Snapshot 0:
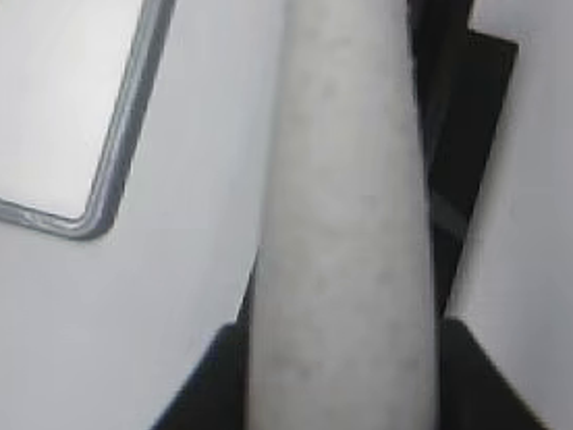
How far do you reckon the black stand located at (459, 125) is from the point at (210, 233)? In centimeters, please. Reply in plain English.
That's roughly 11.0 cm.
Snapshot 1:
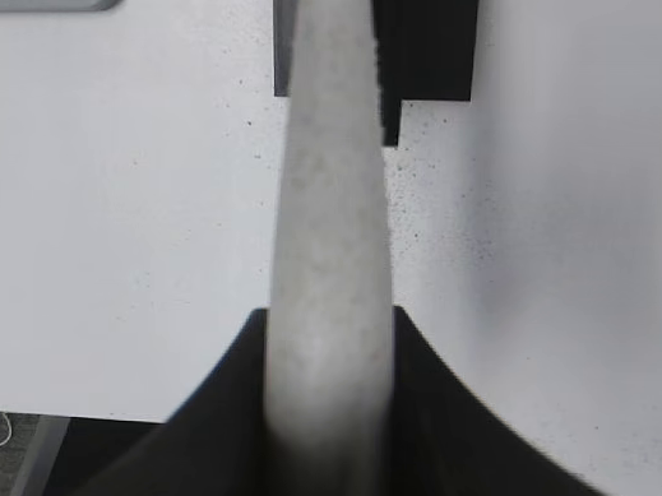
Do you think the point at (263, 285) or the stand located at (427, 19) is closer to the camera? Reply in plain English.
That would be the stand located at (427, 19).
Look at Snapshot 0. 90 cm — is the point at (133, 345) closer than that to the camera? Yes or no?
Yes
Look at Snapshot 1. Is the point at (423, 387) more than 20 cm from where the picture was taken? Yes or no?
No
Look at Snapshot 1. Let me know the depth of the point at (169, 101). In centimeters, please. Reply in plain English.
About 26.4 cm.
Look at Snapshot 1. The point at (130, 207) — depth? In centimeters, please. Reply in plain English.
Looks like 28.2 cm.
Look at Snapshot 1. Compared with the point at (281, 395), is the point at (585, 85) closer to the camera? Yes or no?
No
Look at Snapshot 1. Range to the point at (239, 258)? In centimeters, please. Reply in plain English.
It's roughly 28.5 cm from the lens.
